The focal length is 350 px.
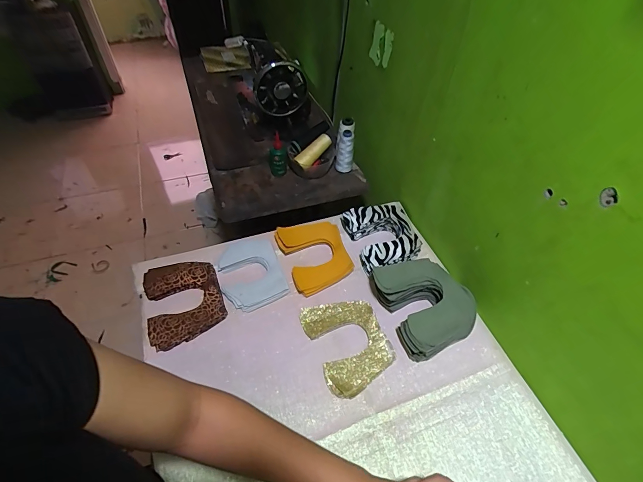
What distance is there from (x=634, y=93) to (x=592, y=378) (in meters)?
0.365

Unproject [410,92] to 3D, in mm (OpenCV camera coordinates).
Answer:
(195, -328, 771)

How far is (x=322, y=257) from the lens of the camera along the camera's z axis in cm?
77.9

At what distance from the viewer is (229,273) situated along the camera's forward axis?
2.340ft

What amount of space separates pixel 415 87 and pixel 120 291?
146.3 centimetres

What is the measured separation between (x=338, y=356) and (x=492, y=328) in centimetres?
29.0

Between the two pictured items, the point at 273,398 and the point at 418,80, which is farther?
the point at 418,80

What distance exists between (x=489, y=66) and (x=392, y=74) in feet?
1.103

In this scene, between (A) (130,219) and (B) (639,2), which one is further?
(A) (130,219)

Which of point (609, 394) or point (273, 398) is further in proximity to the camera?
point (273, 398)

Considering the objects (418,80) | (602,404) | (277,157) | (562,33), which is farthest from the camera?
(277,157)

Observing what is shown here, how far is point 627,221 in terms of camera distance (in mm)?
394

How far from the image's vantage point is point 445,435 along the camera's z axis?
0.546m

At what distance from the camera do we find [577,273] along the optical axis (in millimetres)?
467

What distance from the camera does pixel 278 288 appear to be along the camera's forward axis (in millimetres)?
692

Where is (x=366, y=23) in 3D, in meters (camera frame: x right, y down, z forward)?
(0.109, -0.529, 0.852)

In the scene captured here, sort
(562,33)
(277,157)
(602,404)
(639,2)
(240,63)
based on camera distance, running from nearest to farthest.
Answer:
(639,2)
(562,33)
(602,404)
(277,157)
(240,63)

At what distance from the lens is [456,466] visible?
521mm

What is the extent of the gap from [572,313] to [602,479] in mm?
241

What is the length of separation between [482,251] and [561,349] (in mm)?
195

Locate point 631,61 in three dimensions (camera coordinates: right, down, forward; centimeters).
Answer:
(32.5, -18.9, 36.8)

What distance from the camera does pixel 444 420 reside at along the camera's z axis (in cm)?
55.9

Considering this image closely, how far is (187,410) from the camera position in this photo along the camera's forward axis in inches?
12.73
